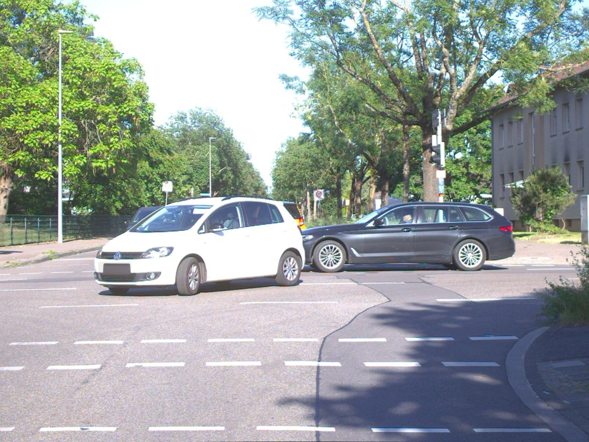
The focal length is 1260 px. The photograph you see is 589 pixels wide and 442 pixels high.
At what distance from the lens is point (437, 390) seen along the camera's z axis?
32.8 ft

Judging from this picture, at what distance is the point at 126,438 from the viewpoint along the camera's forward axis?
795cm

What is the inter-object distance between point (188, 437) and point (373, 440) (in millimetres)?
1169

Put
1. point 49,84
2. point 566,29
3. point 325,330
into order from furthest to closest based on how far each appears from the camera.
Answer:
point 49,84 → point 566,29 → point 325,330

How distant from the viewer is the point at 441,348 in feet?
41.9

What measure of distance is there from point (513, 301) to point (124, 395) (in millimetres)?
9926

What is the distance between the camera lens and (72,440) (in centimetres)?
795

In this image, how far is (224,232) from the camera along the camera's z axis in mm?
20748

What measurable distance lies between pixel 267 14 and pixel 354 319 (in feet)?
79.2

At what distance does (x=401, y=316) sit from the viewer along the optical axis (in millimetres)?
16087

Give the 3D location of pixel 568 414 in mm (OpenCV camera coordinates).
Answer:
(1961, 1372, 9023)

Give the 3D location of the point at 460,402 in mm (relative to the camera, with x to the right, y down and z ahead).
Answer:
(1251, 1357, 9494)

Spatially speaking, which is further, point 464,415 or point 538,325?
point 538,325

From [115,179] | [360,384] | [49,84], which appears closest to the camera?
[360,384]

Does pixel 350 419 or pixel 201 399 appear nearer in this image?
pixel 350 419

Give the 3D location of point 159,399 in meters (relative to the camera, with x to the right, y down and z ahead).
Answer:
(-1.02, 1.34, 9.51)

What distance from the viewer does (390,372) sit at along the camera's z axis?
36.4 feet

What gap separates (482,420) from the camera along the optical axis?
8771 mm

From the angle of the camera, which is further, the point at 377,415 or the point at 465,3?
the point at 465,3

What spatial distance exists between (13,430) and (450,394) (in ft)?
11.4

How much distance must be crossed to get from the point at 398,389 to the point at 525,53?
84.4 ft

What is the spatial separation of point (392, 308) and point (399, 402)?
319 inches

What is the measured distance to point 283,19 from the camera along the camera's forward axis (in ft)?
127
